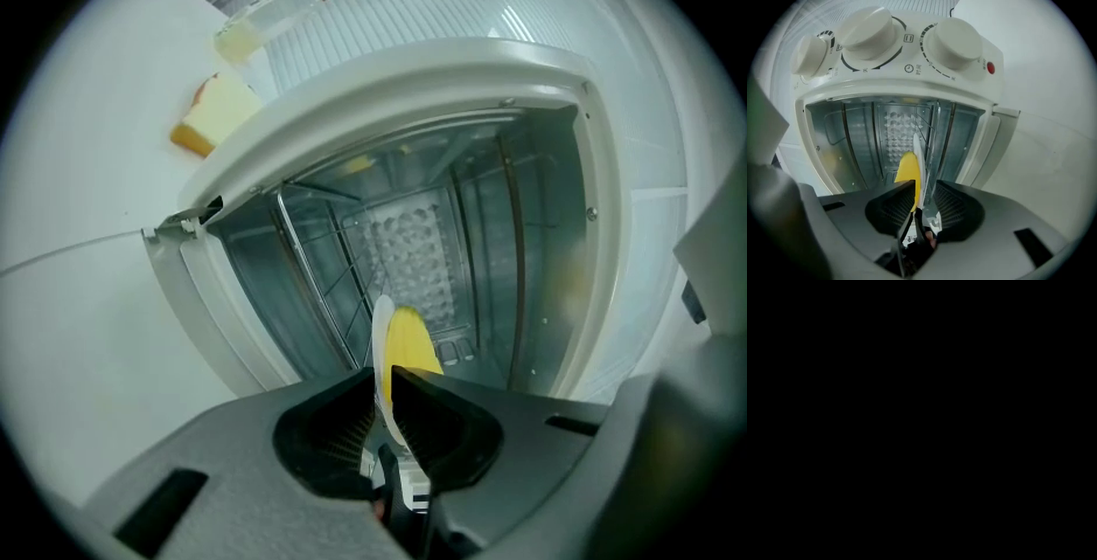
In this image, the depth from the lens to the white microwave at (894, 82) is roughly 51 mm.
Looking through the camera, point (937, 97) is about 66 mm away.
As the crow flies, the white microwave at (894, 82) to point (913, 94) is 18 mm.
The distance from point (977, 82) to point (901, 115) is 258 mm.
